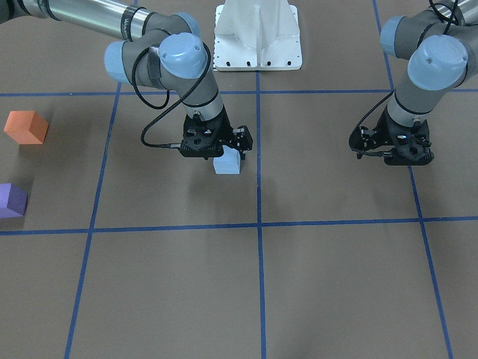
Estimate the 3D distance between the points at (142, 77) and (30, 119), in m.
0.46
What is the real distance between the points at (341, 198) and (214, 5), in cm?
77.3
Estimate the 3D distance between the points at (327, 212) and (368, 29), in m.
0.66
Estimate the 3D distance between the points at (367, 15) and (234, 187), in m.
0.75
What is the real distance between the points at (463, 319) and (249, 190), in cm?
57.2
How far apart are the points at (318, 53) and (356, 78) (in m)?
0.15
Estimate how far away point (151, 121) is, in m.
0.93
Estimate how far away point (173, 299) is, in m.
0.76
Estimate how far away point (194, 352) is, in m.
0.72
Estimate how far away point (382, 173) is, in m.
0.91
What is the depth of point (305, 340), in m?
0.73
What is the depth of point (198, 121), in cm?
66.6
